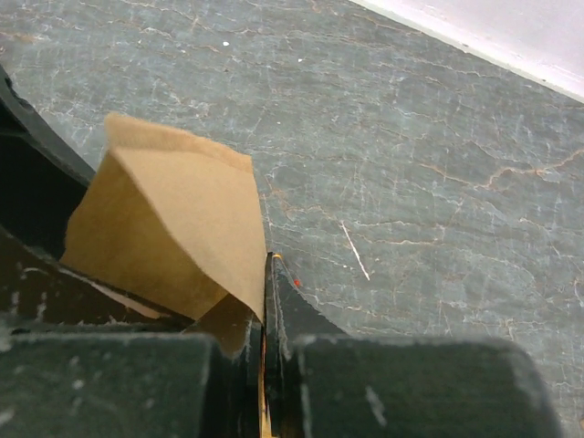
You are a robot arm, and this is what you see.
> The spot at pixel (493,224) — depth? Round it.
44 cm
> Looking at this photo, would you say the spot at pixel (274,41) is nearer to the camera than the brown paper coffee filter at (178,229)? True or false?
False
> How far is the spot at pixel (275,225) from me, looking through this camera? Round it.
42 cm
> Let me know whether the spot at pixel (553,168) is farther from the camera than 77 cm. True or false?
False
